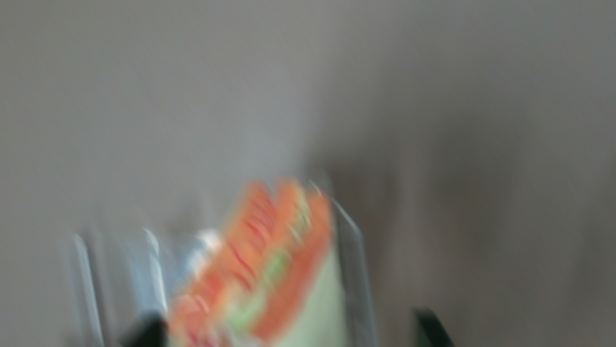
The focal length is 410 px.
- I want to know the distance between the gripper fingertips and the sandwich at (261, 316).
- About 1.0 in
